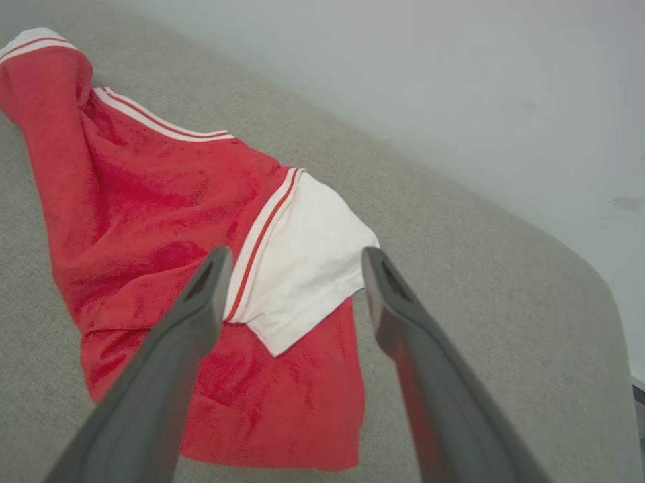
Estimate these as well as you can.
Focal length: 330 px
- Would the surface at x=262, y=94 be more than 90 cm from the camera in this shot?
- Nope
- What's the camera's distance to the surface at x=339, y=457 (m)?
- 0.204 m
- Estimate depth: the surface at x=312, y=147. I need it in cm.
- 37.4 cm
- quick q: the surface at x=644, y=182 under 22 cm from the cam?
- Nope
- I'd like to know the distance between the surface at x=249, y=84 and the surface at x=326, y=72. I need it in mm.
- 190 mm
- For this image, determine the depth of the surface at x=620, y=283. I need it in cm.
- 59.7 cm
